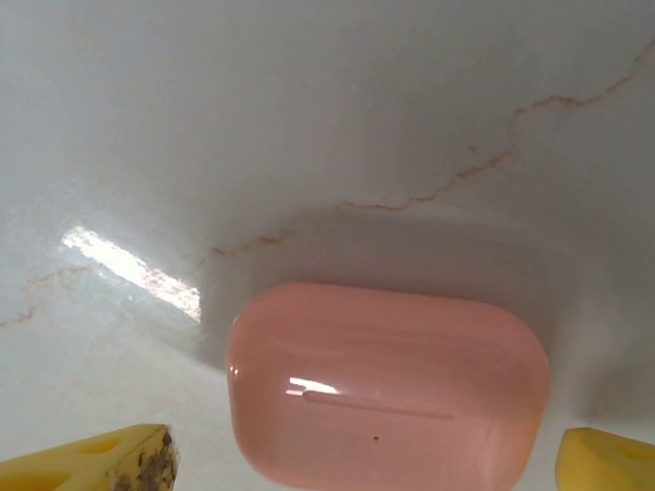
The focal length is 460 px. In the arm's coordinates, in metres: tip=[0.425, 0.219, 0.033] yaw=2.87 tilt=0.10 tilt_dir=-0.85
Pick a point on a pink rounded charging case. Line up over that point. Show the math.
Pink rounded charging case: at (387, 394)
Where the gripper would land: (365, 447)
Offset right in the picture ≈ 0.004 m
Offset up in the picture ≈ 0.019 m
Picture right, in the arm's axes = (cos(yaw), sin(yaw)) = (cos(2.87), sin(2.87)) = (-0.963, 0.268)
Picture up, in the arm's axes = (-sin(yaw), cos(yaw)) = (-0.268, -0.963)
Move = offset right · picture right + offset up · picture up = 0.004 · (-0.963, 0.268) + 0.019 · (-0.268, -0.963) = (-0.009, -0.017) m
New position = tip + move = (0.425, 0.219) + (-0.009, -0.017) = (0.416, 0.202) m
Distance to move = √((-0.009)² + (-0.017)²) = 0.019 m
Lined up before the move (within 0.02 m)? 0.019 < 0.02, so yes
